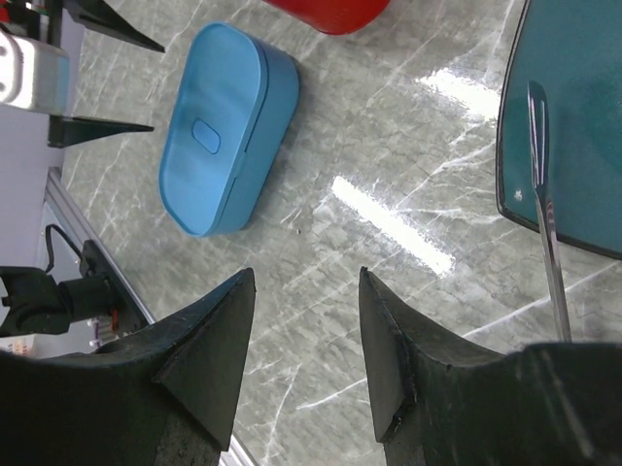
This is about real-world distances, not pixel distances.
line length the spot at pixel (184, 153) to the spot at pixel (588, 349) - 37.6 centimeters.
the spot at pixel (458, 98) observed depth - 25.5 centimeters.
depth order the spot at pixel (184, 153) vs the spot at pixel (388, 173) - farther - The spot at pixel (184, 153).
the spot at pixel (508, 42) distance from lens - 23.3 centimeters.
